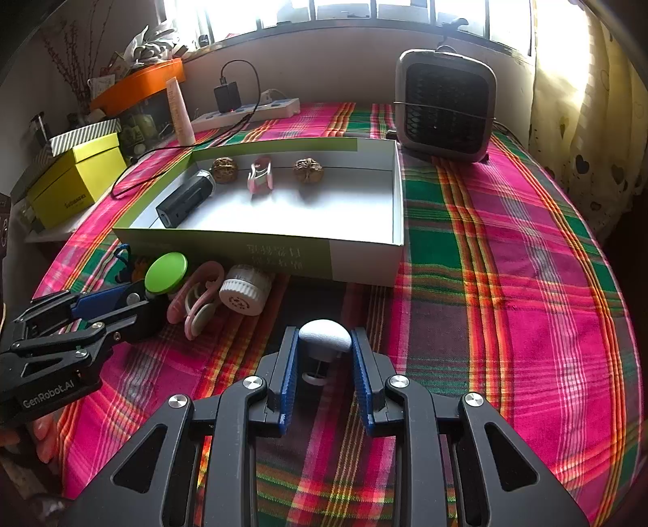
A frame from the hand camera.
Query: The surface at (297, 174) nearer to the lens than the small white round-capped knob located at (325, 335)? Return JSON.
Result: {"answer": false}
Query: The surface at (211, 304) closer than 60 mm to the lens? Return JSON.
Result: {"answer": false}
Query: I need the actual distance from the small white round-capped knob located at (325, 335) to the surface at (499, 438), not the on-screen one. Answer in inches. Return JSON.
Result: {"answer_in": 3.2}
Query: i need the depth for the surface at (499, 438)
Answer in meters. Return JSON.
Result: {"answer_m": 0.047}
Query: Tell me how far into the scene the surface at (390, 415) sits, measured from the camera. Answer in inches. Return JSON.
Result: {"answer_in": 2.6}
